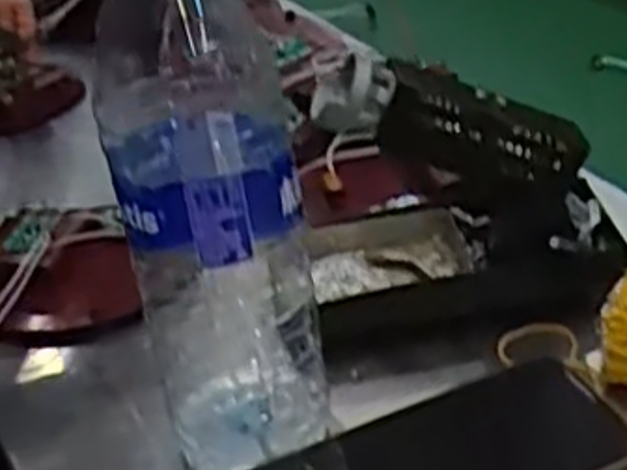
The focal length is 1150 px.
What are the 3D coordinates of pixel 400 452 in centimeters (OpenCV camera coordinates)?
(3.6, 9.1, 47.7)

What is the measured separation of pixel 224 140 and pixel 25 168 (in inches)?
20.02

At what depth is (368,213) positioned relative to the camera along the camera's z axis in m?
0.578

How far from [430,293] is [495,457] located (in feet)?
0.257

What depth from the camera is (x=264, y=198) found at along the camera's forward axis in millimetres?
399

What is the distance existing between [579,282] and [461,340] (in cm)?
5.9

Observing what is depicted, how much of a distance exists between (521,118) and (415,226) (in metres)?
0.095

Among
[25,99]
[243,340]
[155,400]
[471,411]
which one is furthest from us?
[25,99]

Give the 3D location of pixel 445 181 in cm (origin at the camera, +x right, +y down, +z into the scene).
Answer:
(6.7, -2.7, 58.5)

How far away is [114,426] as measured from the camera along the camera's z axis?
520 millimetres

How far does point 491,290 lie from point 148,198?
0.179 m

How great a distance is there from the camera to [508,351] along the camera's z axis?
0.494 metres

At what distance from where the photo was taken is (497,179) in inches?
21.18

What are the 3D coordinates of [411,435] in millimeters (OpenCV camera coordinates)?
(41, 83, 473)

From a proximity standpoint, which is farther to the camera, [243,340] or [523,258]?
[523,258]

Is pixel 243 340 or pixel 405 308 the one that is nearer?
pixel 243 340

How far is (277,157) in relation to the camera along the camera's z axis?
389 mm

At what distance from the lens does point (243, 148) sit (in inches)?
15.16

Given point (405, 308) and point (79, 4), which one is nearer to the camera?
point (405, 308)

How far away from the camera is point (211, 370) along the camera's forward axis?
465 mm

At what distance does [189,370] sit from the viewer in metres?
0.470

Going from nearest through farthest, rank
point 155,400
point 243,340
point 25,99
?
1. point 243,340
2. point 155,400
3. point 25,99

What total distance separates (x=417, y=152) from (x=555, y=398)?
12.5 cm
